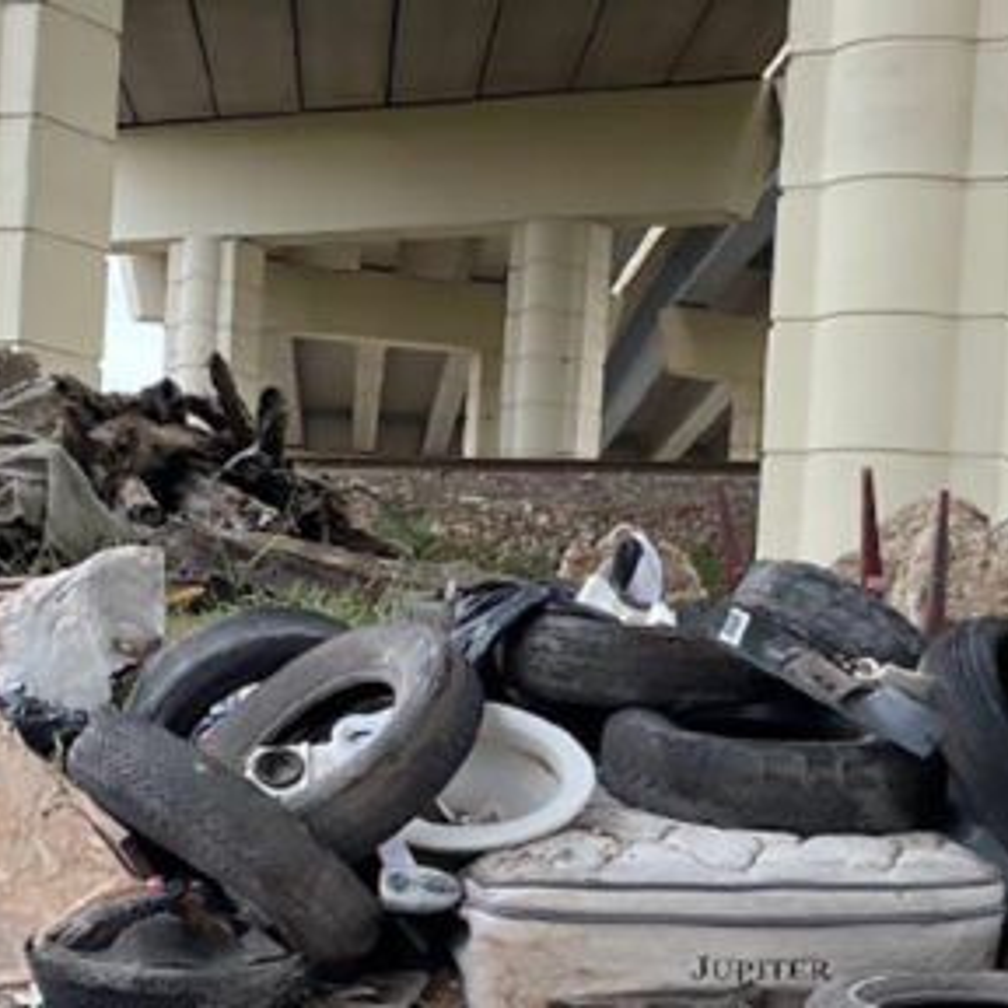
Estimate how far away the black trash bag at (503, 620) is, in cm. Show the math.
Edge pixels: (556, 585), (480, 674)
Physical size ≈ 27.2 cm
Size in pixels = √((556 - 480)² + (674 - 585)²) = 117 px
Focal length ≈ 1950 px
Distance = focal length × physical size / size in pixels = 1950 × 27.2 / 117 = 453.3 cm
